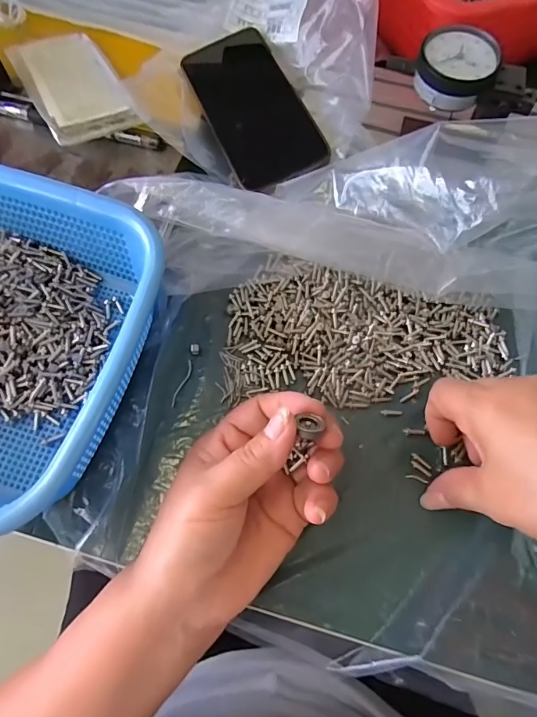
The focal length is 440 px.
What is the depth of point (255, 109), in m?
0.370
